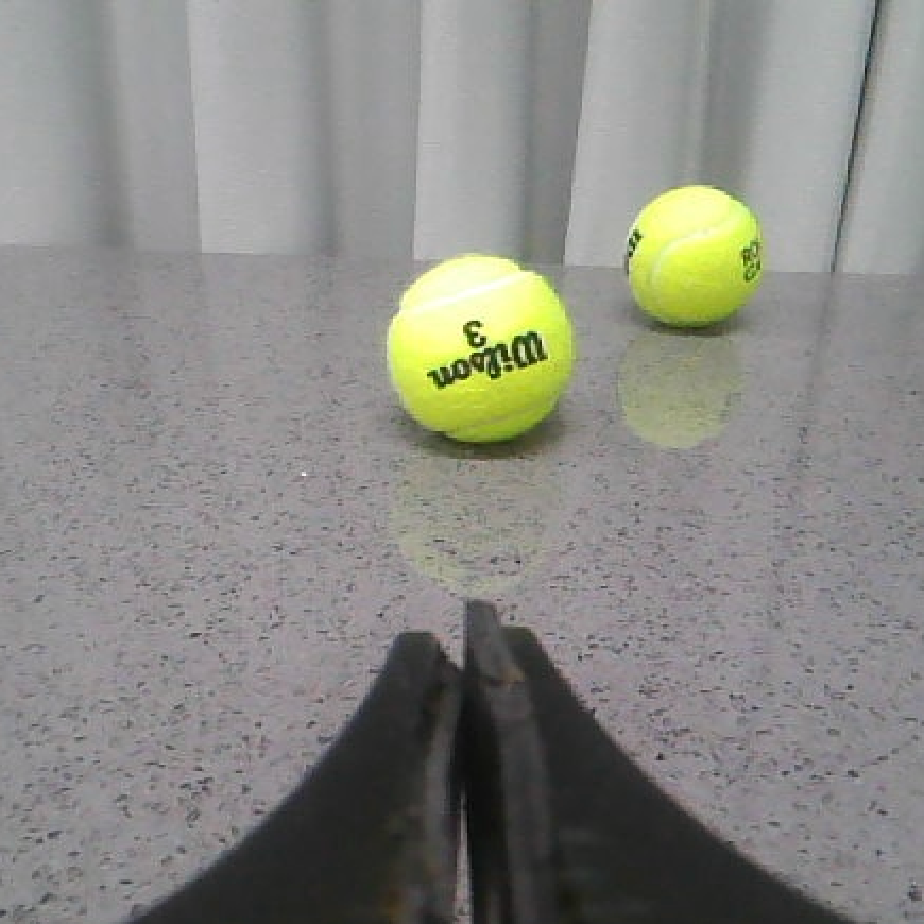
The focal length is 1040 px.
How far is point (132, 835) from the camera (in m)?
0.220
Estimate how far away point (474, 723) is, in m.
0.110
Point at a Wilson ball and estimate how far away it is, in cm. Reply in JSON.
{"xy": [483, 347], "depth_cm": 37.1}
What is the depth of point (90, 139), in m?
0.681
